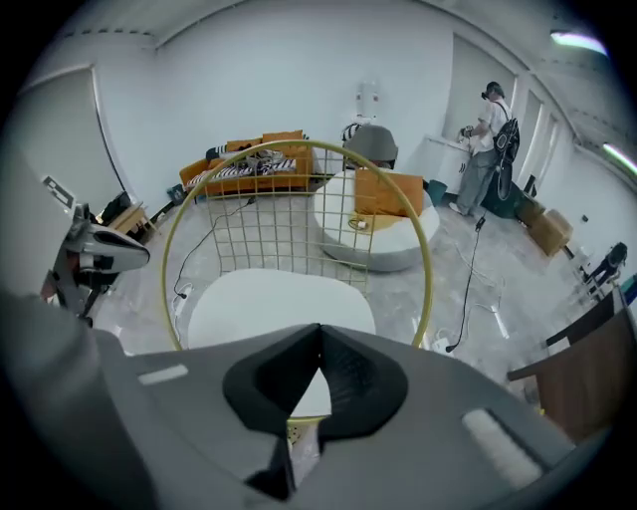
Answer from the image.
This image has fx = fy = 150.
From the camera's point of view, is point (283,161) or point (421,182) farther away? point (283,161)
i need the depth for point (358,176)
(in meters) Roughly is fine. 1.1 meters
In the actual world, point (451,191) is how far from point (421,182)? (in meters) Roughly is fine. 1.1 meters
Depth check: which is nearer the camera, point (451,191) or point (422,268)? point (422,268)
